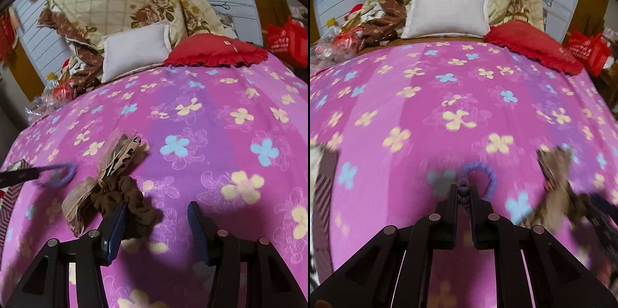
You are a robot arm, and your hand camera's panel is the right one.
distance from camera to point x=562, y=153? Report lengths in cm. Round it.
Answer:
Looks like 21 centimetres.
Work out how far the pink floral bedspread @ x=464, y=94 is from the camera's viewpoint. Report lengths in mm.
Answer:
Depth: 248 millimetres.
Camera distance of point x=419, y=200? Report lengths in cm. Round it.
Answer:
About 16 centimetres.
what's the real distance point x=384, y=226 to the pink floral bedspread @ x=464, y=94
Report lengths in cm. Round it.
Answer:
Somewhere around 24 centimetres.
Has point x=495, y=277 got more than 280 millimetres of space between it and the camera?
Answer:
No.
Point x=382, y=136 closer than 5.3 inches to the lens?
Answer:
No.
